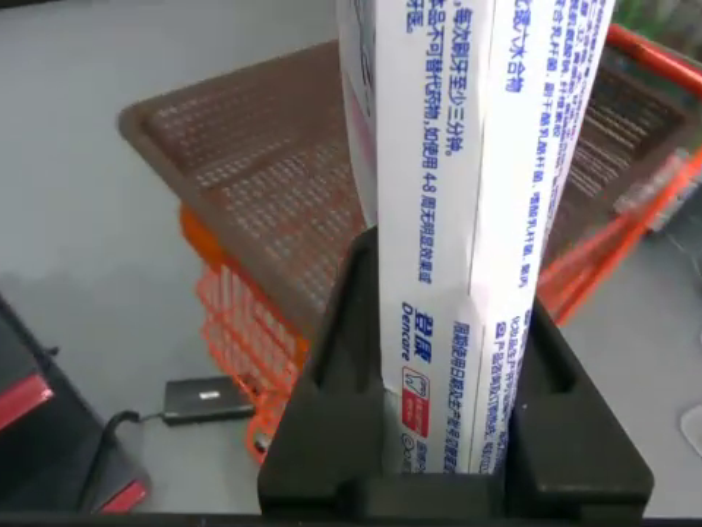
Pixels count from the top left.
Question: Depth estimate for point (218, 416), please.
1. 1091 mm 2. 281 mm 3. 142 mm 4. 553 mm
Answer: 1

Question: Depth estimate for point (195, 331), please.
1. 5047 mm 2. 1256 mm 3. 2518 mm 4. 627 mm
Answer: 2

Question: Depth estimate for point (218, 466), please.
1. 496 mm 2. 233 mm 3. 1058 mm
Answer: 3

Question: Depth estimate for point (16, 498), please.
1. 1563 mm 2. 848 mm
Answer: 2

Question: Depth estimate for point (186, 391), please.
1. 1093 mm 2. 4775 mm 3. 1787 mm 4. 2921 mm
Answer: 1

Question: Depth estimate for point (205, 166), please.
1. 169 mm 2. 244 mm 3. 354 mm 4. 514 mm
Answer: 4

